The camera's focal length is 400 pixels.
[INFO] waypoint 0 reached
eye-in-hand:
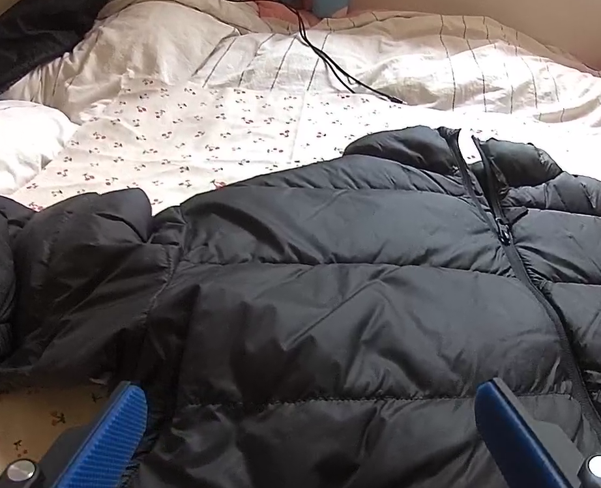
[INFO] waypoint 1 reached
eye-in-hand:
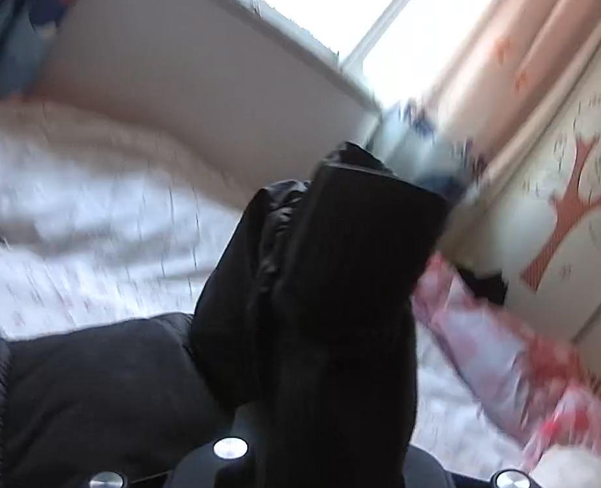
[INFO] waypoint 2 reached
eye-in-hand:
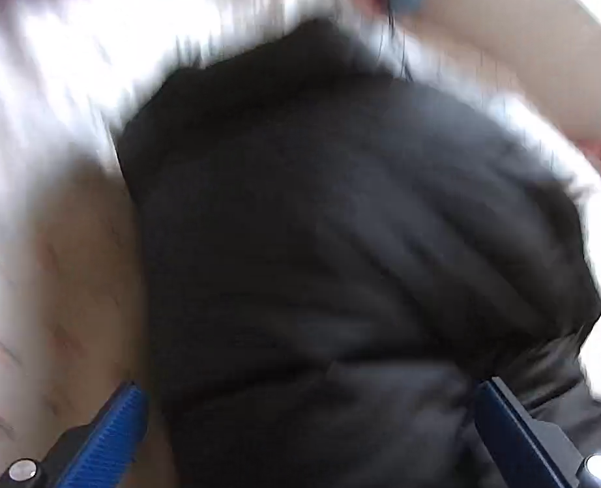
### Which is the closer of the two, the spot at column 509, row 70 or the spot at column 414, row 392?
spot at column 414, row 392

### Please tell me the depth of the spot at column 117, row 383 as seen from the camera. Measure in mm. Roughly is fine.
168

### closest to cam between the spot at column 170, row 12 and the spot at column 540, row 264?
spot at column 540, row 264

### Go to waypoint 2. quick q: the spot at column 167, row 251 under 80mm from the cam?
No.

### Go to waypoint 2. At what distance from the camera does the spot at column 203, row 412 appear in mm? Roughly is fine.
104

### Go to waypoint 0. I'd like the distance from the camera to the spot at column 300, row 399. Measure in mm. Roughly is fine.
160

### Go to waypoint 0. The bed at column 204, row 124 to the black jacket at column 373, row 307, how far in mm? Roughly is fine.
389

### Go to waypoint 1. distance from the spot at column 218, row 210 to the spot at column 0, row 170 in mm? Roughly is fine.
408

